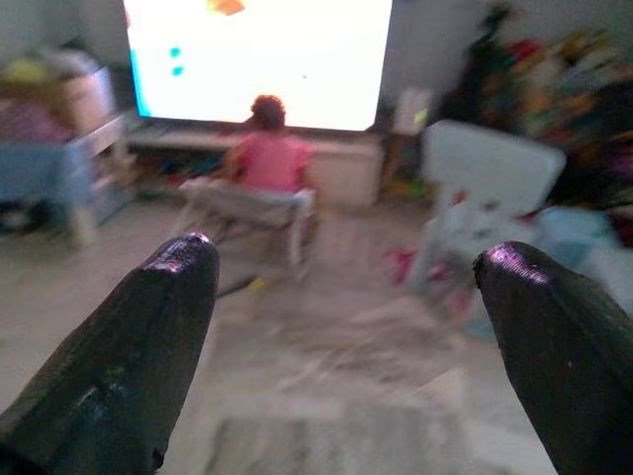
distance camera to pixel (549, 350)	74 millimetres
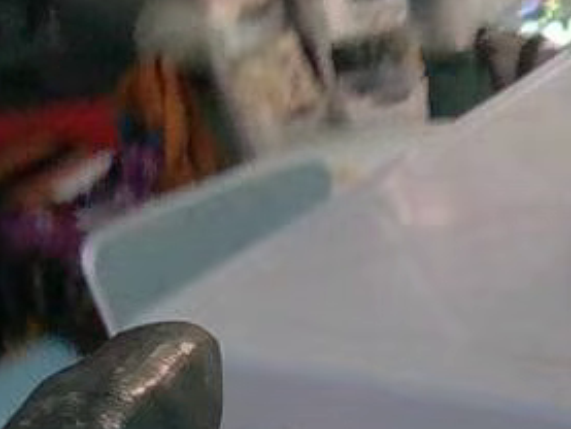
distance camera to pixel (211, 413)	99 millimetres
